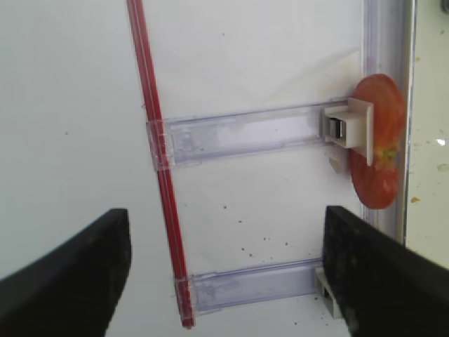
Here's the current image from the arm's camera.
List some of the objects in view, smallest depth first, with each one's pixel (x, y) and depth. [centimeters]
1. white plastic bracket: [350, 126], 22.8 cm
2. red tomato: [376, 185], 23.4 cm
3. red strip: [139, 33], 24.2 cm
4. clear plastic strip: [371, 36], 25.4 cm
5. clear plastic strip: [196, 140], 26.7 cm
6. clear plastic strip: [212, 292], 30.6 cm

